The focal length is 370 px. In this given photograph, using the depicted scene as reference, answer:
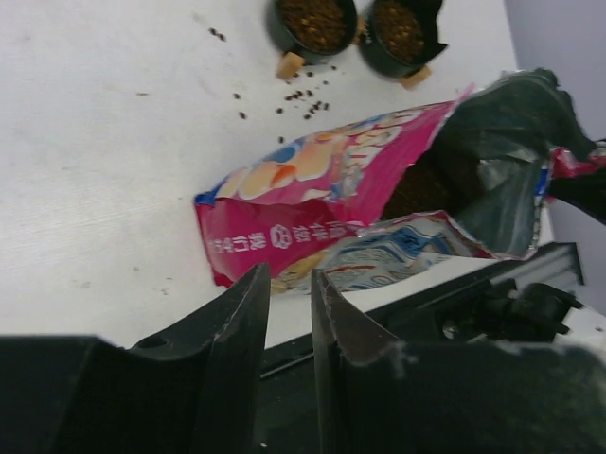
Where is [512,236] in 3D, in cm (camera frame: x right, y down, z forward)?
(14.3, 0.4, 24.9)

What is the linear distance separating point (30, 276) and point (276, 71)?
389 mm

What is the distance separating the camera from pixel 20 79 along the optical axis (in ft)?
1.288

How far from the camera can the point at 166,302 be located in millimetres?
441

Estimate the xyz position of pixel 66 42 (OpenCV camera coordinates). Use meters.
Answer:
(-0.263, -0.212, 0.413)

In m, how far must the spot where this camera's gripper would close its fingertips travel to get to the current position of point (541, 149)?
0.242

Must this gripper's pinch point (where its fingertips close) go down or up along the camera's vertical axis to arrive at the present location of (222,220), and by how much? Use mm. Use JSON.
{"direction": "up", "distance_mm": 28}

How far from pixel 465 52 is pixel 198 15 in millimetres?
477

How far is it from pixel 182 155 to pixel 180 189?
42mm

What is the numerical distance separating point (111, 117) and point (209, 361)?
17.32 inches

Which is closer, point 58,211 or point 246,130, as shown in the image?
point 58,211

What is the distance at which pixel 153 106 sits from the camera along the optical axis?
0.447 m

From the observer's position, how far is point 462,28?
26.49 inches

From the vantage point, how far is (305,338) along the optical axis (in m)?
0.514

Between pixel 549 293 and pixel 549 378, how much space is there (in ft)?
1.986

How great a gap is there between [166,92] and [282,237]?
28.1cm

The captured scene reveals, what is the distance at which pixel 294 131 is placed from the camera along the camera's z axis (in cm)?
52.1

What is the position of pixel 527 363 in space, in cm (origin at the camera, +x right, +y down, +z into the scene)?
(2.0, 1.2, 3.2)

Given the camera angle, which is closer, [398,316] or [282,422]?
[282,422]

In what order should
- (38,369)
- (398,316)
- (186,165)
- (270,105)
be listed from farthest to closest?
(398,316) > (270,105) > (186,165) > (38,369)

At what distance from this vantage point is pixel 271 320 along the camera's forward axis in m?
0.493

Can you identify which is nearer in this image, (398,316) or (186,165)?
(186,165)

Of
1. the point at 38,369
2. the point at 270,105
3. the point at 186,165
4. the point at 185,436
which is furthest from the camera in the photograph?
the point at 270,105

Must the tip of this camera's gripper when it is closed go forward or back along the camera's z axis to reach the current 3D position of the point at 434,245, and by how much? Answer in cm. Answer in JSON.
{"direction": "forward", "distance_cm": 13.0}

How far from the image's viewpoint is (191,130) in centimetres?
46.4

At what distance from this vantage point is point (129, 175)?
43.2cm

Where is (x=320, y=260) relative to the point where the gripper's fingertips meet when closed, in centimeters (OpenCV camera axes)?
(2.0, 0.5, 13.9)
